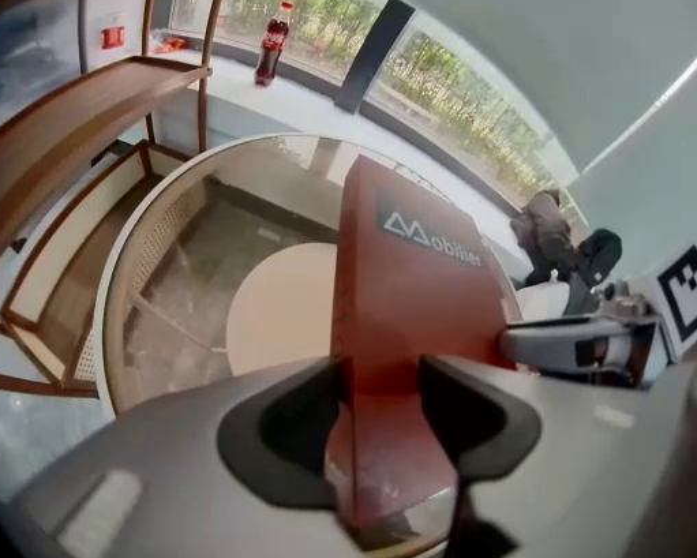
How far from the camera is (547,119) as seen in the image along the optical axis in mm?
329

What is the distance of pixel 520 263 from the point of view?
0.615 metres

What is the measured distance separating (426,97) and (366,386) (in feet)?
2.809

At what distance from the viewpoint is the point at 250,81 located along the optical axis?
0.417 m

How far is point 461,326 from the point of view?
0.457 ft

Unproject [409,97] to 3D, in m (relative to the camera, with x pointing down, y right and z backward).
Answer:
(-0.646, 0.200, -0.542)

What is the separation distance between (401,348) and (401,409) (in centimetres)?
3.8

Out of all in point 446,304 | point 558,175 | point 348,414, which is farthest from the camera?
point 558,175

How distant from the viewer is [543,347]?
0.114 metres

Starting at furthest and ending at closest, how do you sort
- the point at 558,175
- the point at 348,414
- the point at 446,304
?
1. the point at 558,175
2. the point at 446,304
3. the point at 348,414

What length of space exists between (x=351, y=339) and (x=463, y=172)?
0.827 m

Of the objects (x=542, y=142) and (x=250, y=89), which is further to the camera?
(x=542, y=142)

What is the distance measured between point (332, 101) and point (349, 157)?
38.5cm

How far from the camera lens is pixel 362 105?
1.761 feet

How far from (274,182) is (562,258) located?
39.00 inches

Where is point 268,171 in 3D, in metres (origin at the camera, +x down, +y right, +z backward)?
(-0.167, -0.133, -0.294)

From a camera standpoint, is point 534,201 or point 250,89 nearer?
point 250,89

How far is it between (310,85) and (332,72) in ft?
0.371

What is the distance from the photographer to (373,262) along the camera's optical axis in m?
0.130

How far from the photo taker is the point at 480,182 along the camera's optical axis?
0.666 metres

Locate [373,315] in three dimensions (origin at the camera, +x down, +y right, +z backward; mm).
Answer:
(22, 14, -120)

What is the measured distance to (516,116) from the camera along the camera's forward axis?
17.28 inches

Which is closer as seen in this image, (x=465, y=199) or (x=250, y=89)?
(x=250, y=89)
